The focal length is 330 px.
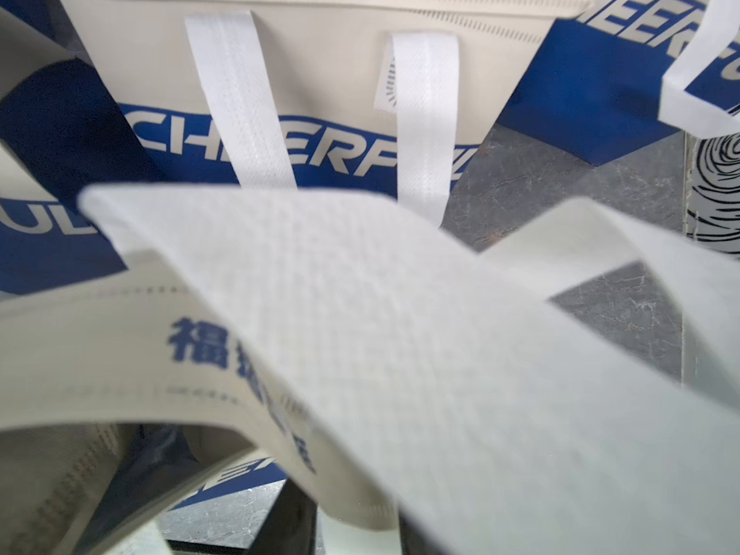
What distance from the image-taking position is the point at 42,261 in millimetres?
190

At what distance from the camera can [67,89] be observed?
0.528 ft

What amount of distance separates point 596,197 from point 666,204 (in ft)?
0.332

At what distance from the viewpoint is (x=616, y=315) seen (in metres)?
0.402

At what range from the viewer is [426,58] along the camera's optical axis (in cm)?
12.5

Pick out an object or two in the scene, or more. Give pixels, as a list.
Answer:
- rim band (54,353)
- white strap handle (431,367)

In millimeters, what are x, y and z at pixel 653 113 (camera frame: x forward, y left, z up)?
(301, -254, 137)

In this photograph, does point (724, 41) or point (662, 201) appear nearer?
point (724, 41)

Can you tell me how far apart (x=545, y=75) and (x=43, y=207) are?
0.378m

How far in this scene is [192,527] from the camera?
299mm

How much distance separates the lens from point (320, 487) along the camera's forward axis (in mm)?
75

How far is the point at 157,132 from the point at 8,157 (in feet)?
0.208

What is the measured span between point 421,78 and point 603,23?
22.6 cm

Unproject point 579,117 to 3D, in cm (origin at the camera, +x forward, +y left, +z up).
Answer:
(33.2, -20.9, 14.9)

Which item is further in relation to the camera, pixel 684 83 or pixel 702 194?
pixel 702 194

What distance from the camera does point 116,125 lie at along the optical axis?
189mm

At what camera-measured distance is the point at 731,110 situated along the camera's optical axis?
282 millimetres

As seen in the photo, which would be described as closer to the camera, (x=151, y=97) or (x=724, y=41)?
(x=151, y=97)
